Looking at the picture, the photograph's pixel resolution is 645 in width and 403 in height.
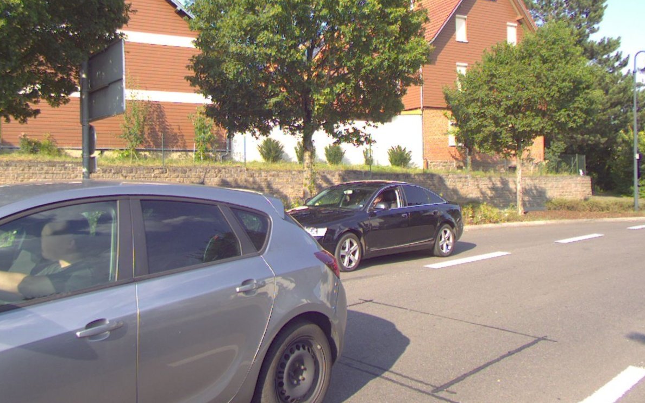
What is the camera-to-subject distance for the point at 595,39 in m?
36.7

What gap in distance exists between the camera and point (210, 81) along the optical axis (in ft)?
46.5

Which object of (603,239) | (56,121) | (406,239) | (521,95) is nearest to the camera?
(406,239)

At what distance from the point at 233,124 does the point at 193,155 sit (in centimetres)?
954

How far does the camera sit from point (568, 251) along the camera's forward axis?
12093 mm

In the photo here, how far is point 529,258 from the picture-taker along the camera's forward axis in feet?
36.4

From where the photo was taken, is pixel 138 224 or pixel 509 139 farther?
pixel 509 139

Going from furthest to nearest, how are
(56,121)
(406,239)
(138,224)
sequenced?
(56,121) > (406,239) > (138,224)

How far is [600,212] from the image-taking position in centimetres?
2265

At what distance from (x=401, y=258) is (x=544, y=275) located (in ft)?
7.91

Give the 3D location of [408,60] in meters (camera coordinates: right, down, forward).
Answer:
(2.09, -3.39, 13.81)

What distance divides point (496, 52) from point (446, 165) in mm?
12001

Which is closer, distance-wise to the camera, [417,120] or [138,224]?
[138,224]

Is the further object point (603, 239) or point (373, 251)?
point (603, 239)

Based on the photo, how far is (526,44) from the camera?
67.1ft

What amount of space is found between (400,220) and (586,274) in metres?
3.01

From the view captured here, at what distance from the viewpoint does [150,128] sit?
23542 mm

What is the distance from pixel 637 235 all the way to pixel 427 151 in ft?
54.5

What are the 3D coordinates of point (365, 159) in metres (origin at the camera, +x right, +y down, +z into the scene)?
(2.22, -2.19, 29.88)

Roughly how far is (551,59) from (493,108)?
250cm

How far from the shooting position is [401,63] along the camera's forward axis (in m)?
13.7

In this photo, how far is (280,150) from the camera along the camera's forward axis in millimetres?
26250

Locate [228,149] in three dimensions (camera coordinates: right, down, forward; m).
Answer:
(-4.54, -2.42, 25.57)
